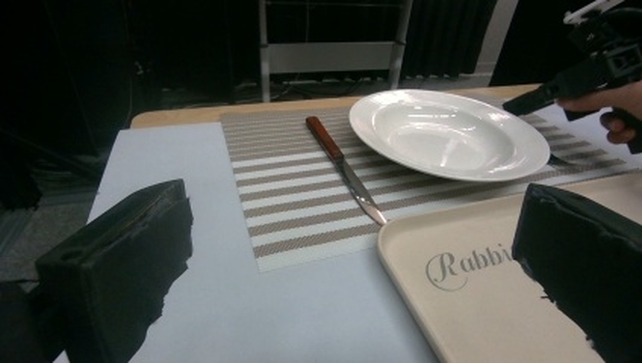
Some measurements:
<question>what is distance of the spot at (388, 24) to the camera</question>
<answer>Its depth is about 2.10m.</answer>
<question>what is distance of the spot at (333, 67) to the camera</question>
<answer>Its depth is about 1.80m.</answer>
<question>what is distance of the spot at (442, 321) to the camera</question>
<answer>Its depth is about 0.21m.</answer>
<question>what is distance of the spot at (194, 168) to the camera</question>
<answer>Its depth is about 0.33m.</answer>
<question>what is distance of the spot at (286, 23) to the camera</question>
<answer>Its depth is about 1.88m.</answer>
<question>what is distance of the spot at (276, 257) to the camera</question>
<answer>Its depth is about 0.25m.</answer>
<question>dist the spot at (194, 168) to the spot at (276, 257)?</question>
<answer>It's about 0.15m.</answer>
